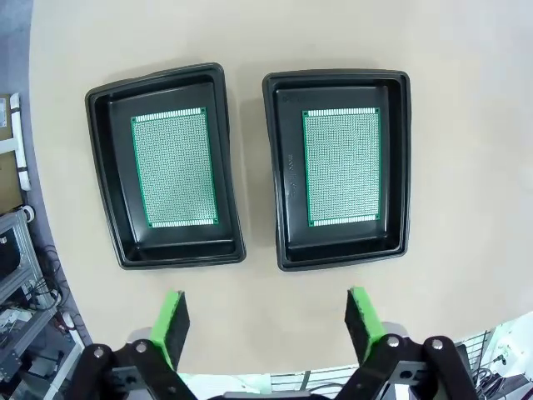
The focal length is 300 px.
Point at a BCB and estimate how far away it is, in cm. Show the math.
Pixel: (173, 169)
Endpoints: (167, 111), (180, 226)
Apparent span = √((180 - 167)² + (226 - 111)²) = 116 px
True span ≈ 12.0 cm
Distance from the camera = focal length · true span / apparent span = 300 · 12.0 / 116 = 31.0 cm
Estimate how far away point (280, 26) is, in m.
0.255
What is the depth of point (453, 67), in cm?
26.5
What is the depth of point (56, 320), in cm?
144.0
